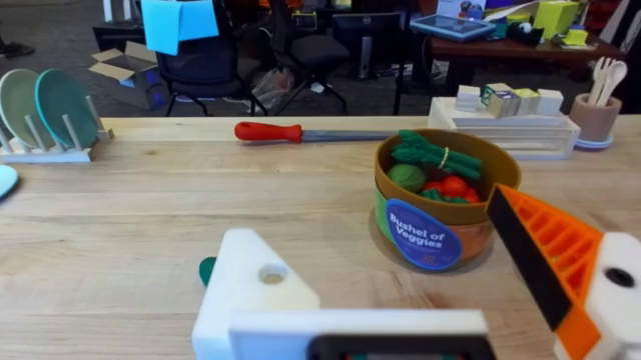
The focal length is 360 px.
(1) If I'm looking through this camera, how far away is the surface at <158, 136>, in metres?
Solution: 0.605
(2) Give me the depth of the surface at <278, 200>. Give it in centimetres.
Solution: 46.8
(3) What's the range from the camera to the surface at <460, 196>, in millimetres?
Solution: 377
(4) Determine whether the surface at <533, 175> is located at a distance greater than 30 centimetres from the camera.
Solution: yes
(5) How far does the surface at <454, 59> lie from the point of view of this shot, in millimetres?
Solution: 1434
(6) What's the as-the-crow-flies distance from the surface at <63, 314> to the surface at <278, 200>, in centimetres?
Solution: 24.7
